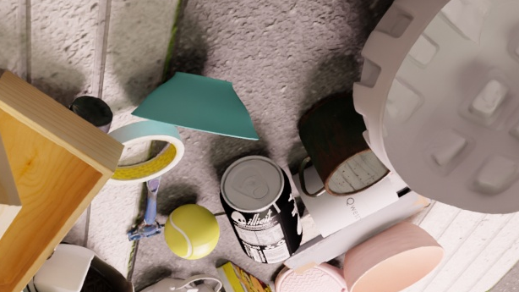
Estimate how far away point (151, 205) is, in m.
0.877
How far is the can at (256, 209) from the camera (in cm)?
91.2
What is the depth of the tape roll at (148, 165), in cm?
78.5
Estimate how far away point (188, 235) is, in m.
0.882
